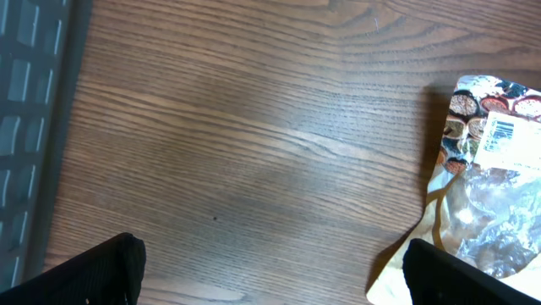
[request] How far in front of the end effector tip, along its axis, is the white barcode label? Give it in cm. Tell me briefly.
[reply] Around 12.3 centimetres forward.
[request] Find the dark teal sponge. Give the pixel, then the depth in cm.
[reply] I can't spot any dark teal sponge.
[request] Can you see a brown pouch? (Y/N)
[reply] Y
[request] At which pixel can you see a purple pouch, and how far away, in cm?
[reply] I don't see a purple pouch.
